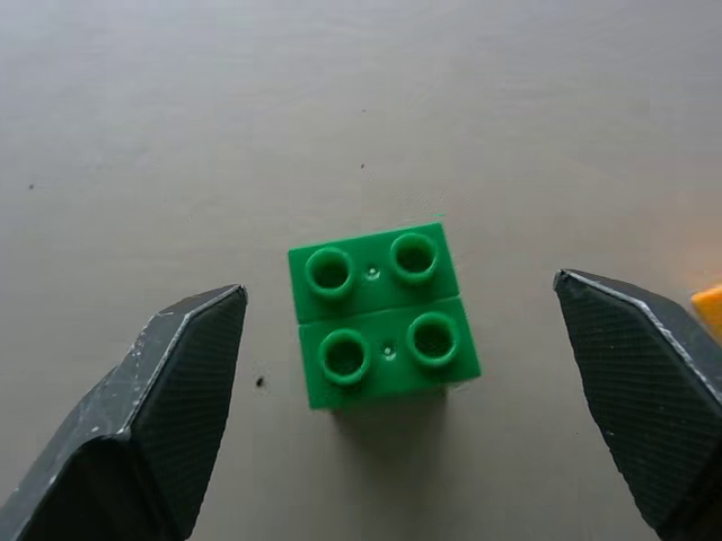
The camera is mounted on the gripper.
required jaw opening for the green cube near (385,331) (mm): 33
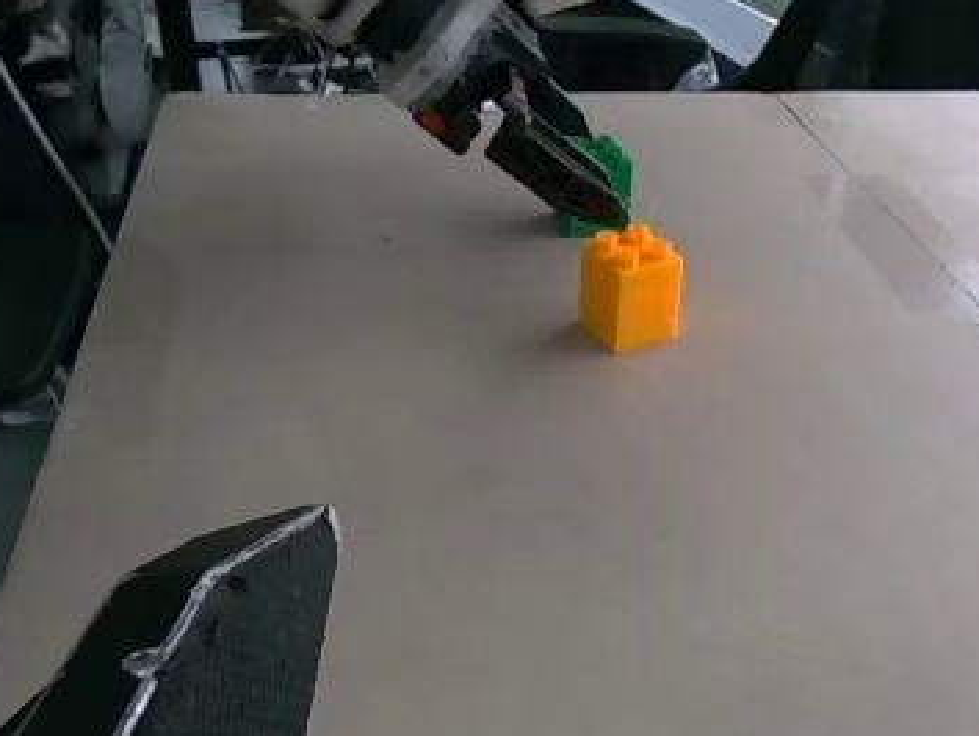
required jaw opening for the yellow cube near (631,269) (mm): 40
